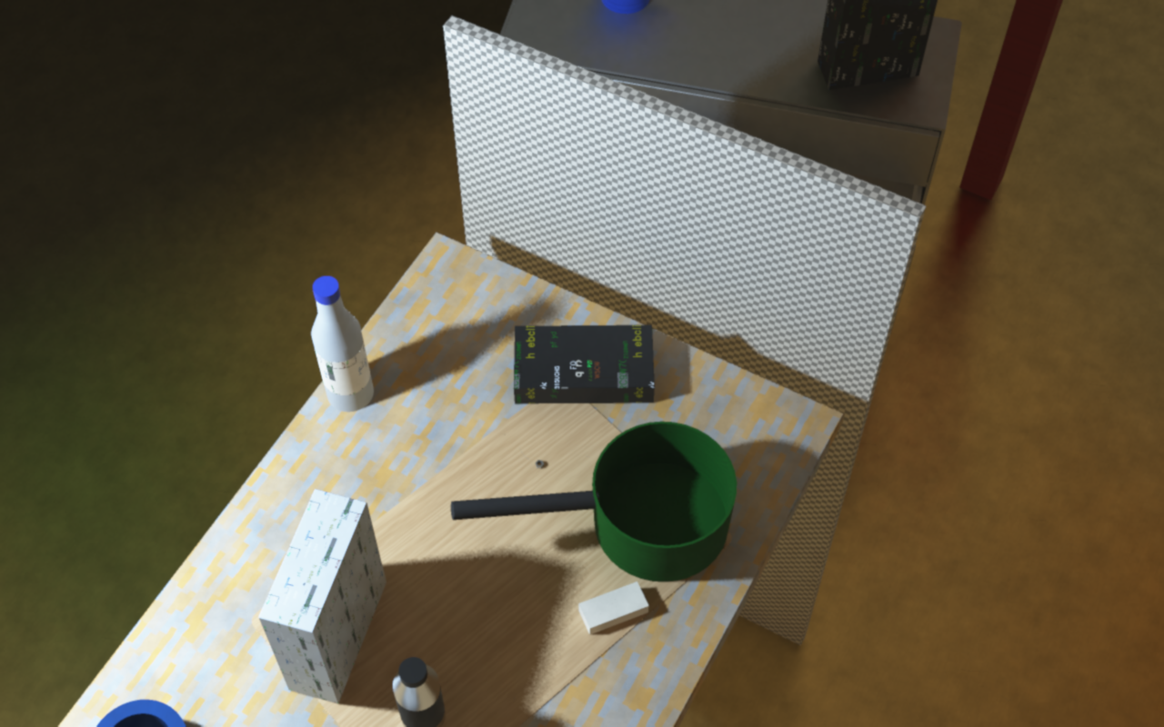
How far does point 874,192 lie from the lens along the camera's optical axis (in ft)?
5.953

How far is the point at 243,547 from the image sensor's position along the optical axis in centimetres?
191.8

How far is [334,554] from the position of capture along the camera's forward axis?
66.44 inches

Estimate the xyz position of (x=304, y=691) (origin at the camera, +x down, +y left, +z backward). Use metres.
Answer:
(0.374, 0.317, -1.802)

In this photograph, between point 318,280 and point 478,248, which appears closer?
point 318,280

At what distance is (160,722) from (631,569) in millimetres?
564

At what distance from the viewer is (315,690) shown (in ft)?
5.867

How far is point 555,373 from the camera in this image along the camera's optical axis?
6.592ft

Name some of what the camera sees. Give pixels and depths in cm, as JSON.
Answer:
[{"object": "pot", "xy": [645, 501], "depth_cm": 194.5}]

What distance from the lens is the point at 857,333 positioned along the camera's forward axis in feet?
6.623

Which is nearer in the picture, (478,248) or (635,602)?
(635,602)

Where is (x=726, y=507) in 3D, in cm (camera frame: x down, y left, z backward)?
(17.6, -17.6, -192.8)

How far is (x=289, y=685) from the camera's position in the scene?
180.1 cm

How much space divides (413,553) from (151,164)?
180.4 centimetres

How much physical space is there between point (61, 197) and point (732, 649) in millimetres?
1722

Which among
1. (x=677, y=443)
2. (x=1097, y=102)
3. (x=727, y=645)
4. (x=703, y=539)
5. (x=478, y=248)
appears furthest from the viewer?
(x=1097, y=102)

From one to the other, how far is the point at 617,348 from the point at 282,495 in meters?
0.460

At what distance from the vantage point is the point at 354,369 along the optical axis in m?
1.952
